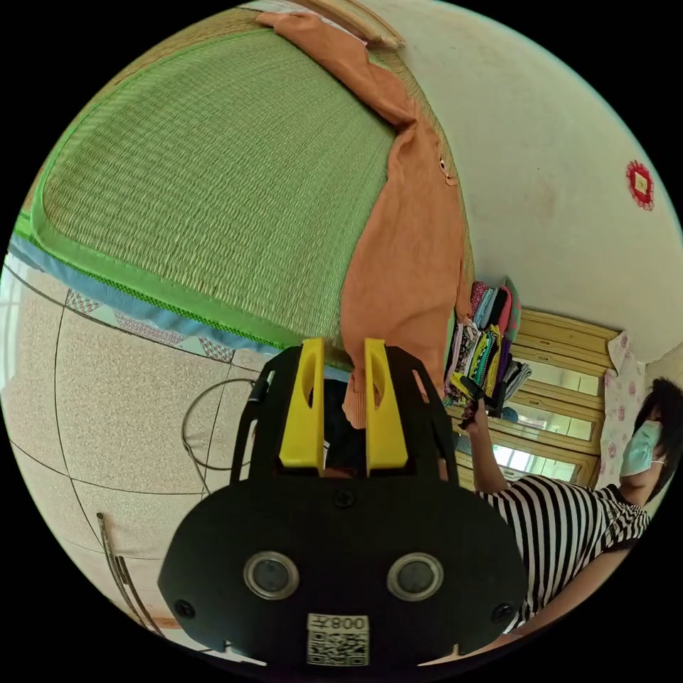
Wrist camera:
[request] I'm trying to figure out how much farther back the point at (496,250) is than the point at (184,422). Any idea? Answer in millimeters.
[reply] 346mm.
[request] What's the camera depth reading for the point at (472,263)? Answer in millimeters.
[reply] 1241mm.
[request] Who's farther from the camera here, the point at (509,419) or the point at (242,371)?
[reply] The point at (509,419).
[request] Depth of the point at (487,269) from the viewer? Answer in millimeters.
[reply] 1277mm.
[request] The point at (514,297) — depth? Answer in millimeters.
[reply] 1177mm.
